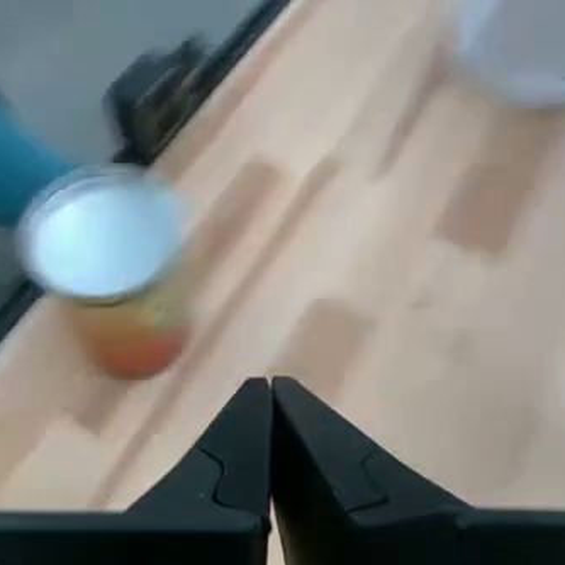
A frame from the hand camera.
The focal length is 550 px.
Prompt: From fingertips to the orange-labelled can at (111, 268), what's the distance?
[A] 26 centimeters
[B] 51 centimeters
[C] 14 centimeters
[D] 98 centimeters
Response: [C]

